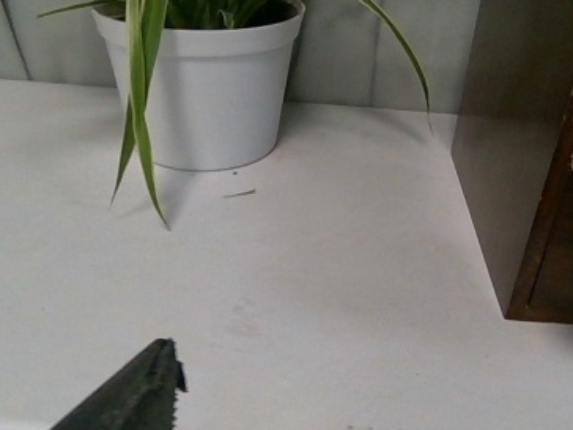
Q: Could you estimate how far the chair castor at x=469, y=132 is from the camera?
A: Not in view
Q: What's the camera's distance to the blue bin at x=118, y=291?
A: Can't see any blue bin
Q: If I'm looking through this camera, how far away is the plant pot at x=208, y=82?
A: 51.3 centimeters
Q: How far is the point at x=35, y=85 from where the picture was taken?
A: 72.8 centimeters
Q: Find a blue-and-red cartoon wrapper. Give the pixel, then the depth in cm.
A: Not visible
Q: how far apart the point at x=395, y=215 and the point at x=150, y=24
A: 23.9 centimeters
